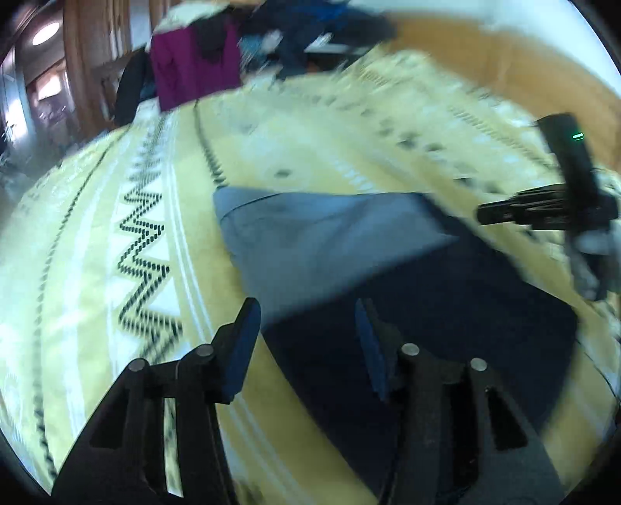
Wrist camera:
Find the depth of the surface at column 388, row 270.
21.5cm
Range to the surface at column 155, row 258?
25.6cm
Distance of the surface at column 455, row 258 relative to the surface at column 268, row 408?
23.8cm
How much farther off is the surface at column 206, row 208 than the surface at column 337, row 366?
15.6cm
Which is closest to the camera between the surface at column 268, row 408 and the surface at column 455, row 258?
The surface at column 268, row 408
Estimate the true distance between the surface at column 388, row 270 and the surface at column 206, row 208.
25.8cm
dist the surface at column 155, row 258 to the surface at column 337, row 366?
24.5cm
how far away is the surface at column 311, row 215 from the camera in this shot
26.8cm
